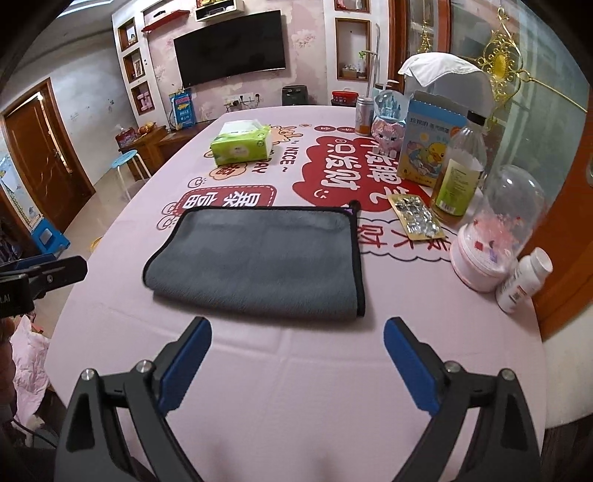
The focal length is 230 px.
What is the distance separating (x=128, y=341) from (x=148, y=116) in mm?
2875

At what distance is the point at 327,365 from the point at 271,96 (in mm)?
2323

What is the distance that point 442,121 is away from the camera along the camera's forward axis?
0.30m

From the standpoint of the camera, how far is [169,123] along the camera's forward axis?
6.584 ft

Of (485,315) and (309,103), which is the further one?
(309,103)

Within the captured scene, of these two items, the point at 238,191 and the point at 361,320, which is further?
the point at 238,191

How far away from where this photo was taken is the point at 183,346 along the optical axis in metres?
0.08

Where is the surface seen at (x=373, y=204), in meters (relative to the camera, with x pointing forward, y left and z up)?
(0.380, -0.132, 0.090)

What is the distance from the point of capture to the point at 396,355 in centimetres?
9.6

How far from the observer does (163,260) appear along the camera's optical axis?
29.1 cm

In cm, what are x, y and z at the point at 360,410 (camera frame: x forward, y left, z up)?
(18.5, -6.4, -15.9)

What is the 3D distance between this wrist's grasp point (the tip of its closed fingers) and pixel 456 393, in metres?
0.09

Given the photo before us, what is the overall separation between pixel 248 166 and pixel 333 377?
1.516ft

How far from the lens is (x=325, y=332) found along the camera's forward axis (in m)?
0.24

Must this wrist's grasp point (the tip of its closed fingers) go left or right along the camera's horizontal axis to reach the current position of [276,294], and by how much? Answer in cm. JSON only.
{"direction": "left", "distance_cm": 2.5}

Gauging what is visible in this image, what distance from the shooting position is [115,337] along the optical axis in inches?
9.50

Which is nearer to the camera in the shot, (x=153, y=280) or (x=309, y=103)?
(x=153, y=280)

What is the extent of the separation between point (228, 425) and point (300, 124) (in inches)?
30.44

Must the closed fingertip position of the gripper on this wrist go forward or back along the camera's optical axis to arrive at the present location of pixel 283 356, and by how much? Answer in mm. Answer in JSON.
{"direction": "forward", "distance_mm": 100}

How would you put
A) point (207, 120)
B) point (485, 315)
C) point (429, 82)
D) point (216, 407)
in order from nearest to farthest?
point (216, 407) → point (485, 315) → point (429, 82) → point (207, 120)

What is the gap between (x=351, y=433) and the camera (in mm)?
170

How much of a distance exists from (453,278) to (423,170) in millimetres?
241

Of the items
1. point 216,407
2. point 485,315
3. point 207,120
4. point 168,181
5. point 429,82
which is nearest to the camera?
point 216,407

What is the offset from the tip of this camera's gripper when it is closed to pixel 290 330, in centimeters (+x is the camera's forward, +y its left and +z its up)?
(11.9, 1.0, -5.0)

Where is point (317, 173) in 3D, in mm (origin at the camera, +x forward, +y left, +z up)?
(451, -41, 170)

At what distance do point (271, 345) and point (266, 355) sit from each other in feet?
0.04

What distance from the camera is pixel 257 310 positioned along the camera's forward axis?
249 millimetres
